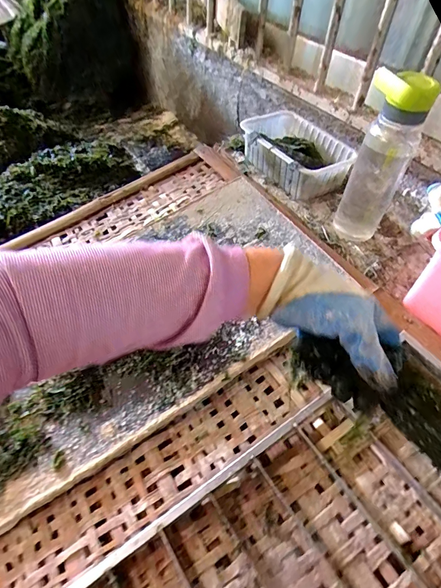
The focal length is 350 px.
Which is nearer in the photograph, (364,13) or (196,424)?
(196,424)

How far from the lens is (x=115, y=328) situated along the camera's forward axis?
10.22 inches

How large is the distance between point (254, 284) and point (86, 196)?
77.0 cm

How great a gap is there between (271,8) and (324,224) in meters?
0.590

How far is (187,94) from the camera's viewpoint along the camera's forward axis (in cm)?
130.1

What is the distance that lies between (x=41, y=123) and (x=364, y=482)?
4.521 ft

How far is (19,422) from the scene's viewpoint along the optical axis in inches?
19.15

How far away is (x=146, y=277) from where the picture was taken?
0.259m

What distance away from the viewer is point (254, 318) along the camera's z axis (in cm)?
52.1

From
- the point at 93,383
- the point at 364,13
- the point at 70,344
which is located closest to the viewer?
the point at 70,344

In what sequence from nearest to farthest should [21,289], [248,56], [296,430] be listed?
[21,289]
[296,430]
[248,56]

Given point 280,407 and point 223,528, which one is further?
point 280,407

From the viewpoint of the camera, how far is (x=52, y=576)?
0.397 meters

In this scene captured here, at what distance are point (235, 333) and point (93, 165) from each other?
0.751 meters

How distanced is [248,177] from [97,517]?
2.400 ft

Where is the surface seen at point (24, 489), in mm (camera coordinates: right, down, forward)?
(-242, 243, 440)

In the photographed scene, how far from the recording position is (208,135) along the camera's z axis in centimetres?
132.8

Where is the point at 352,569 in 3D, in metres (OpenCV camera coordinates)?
(0.137, 0.284, 0.358)

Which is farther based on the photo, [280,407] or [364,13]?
[364,13]

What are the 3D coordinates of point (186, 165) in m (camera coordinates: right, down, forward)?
(-0.079, -0.299, 0.818)

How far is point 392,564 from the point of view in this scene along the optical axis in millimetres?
359

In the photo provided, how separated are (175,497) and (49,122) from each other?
4.303 feet

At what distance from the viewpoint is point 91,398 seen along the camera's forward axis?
1.608ft
